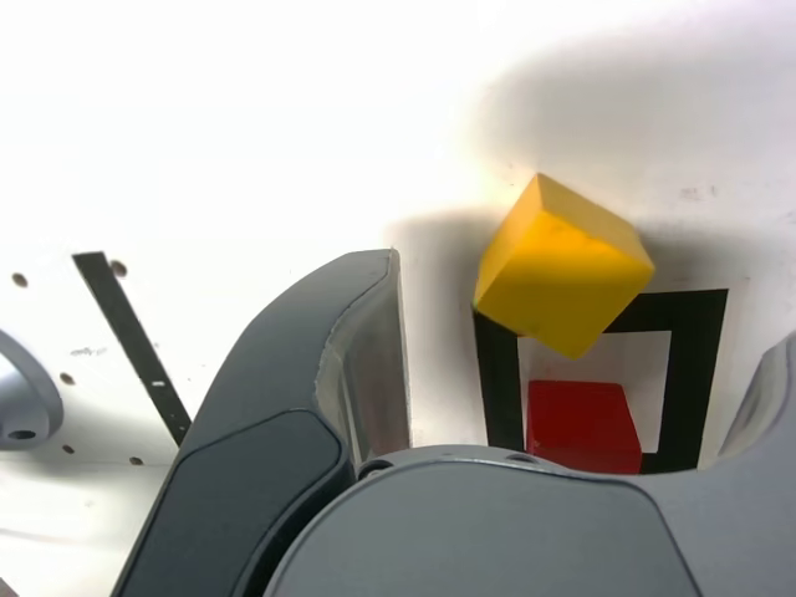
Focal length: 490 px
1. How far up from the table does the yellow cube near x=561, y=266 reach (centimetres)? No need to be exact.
4 centimetres
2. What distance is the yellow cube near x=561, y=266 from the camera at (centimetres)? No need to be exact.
15 centimetres
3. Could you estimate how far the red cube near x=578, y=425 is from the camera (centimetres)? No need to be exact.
20 centimetres
